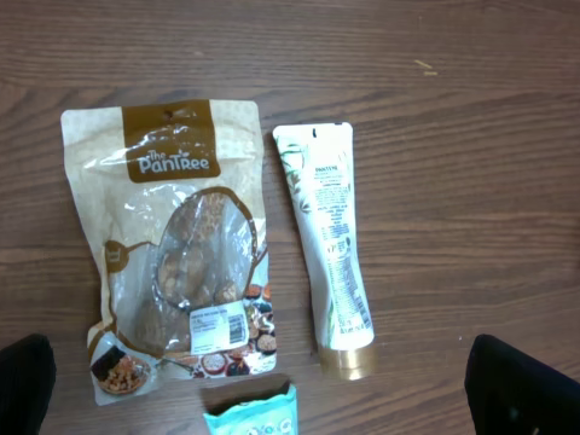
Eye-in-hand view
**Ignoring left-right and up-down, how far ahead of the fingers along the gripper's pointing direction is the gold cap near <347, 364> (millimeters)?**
158 millimeters

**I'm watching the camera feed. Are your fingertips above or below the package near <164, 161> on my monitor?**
below

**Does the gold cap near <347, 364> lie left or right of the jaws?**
right

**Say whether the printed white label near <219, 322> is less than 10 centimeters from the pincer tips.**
nope

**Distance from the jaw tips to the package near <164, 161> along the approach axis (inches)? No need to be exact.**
8 inches

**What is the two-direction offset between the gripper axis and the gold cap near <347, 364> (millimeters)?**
74 millimeters right, 168 millimeters down

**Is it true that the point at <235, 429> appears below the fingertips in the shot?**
yep

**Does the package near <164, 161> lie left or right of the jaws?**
left

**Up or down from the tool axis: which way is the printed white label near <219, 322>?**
down

